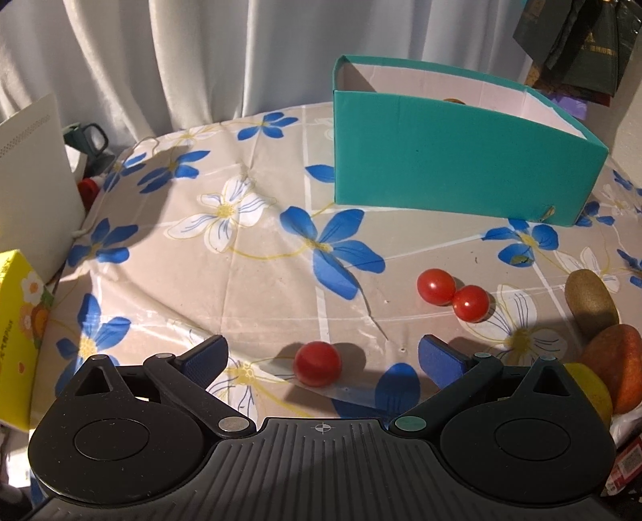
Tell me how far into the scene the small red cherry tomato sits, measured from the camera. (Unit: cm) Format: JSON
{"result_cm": 15.8}
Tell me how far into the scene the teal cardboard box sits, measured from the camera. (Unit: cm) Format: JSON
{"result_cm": 23.0}
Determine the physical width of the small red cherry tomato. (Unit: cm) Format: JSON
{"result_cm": 2.8}
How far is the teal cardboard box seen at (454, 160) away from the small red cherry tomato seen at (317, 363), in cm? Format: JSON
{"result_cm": 19.8}
